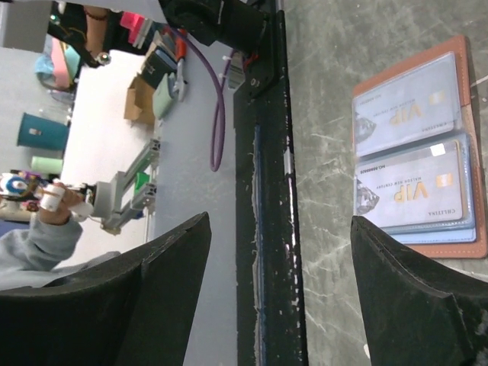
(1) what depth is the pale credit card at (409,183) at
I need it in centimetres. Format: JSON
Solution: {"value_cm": 24.2}
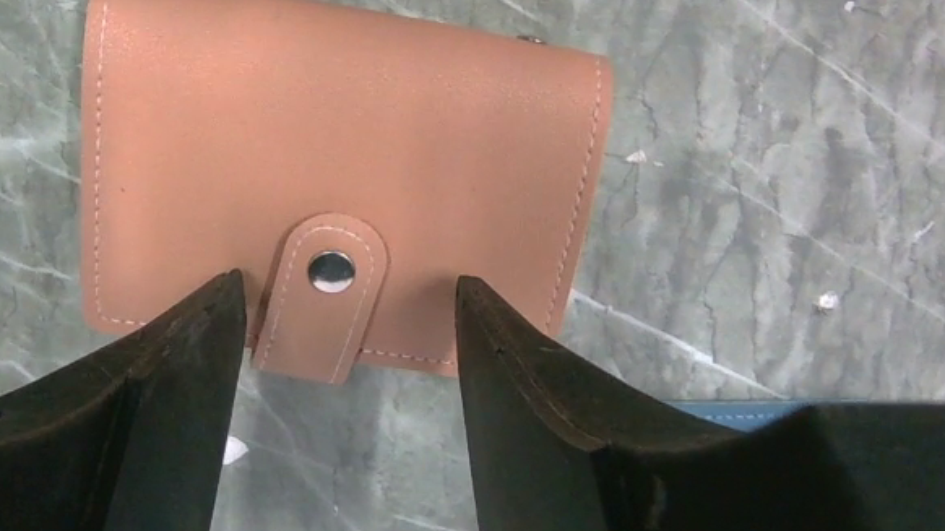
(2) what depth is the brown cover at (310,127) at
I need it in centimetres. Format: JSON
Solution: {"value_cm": 14.1}
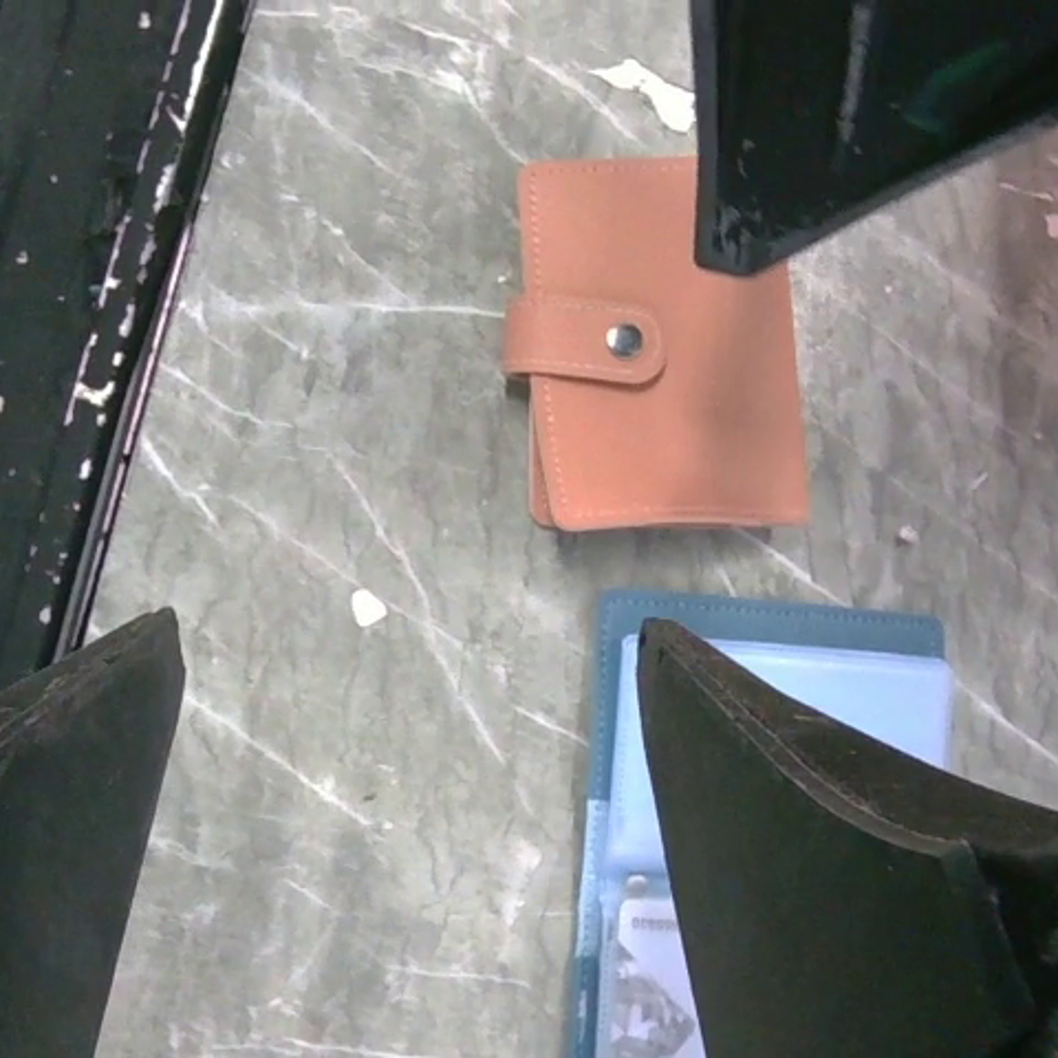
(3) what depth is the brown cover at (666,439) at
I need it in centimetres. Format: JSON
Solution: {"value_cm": 25.6}
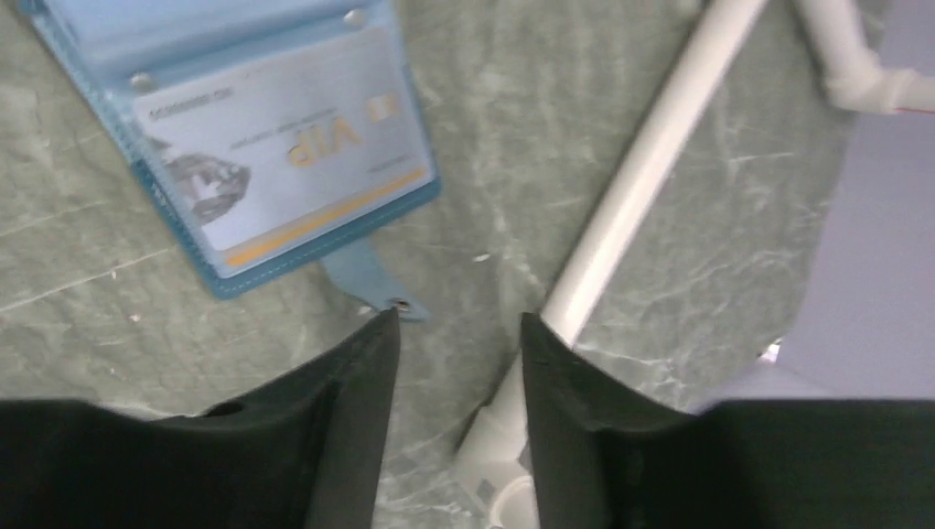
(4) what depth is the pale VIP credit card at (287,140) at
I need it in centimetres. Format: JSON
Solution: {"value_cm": 16.7}
